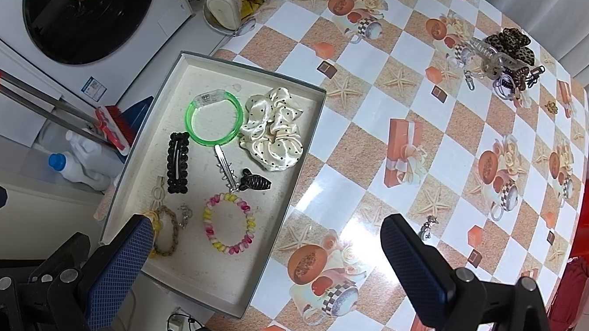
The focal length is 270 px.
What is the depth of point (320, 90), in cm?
32.5
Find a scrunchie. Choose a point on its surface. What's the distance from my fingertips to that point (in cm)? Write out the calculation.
Where the fingertips would meet: pixel (268, 214), depth ≈ 12.9 cm
Scrunchie: pixel (276, 131), depth ≈ 32.1 cm
Forward = object depth - fingertip depth = 32.1 - 12.9 = 19.2 cm
Right of the fingertips ≈ 1.1 cm
Down from the fingertips ≈ -4.7 cm
Total distance = √(forward² + right² + down²) = √(19.2² + 1.1² + (-4.7)²) = 19.8 cm
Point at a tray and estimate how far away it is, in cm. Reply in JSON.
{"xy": [210, 300], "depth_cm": 28.2}
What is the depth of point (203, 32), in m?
1.110
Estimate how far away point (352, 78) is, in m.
0.362
